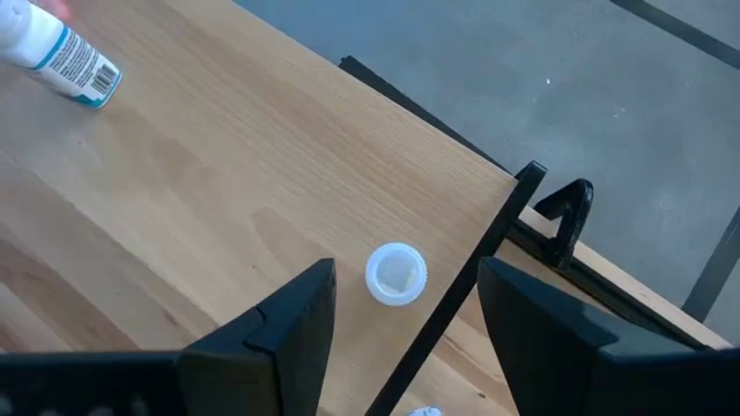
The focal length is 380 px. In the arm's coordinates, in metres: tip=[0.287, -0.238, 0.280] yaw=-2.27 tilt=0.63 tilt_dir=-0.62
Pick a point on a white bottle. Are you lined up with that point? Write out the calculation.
White bottle: pixel (42, 45)
Where the gripper would land if it went straight down: (407, 289)
Offset right in the image: about -0.220 m
Offset up in the image: about 0.144 m
Image right, in the arm's axes = (cos(yaw), sin(yaw)) = (cos(-2.27), sin(-2.27)) = (-0.644, -0.765)
Image up, in the arm's axes = (-sin(yaw), cos(yaw)) = (0.765, -0.644)
Move = offset right * image right + offset up * image up = -0.220 * (-0.644, -0.765) + 0.144 * (0.765, -0.644) = (0.252, 0.076) m
New position = tip + move = (0.287, -0.238) + (0.252, 0.076) = (0.539, -0.162) m
Length of the move = sqrt(0.252^2 + 0.076^2) = 0.263 m
Lined up (within 0.02 m)? 0.263 >= 0.02, so no
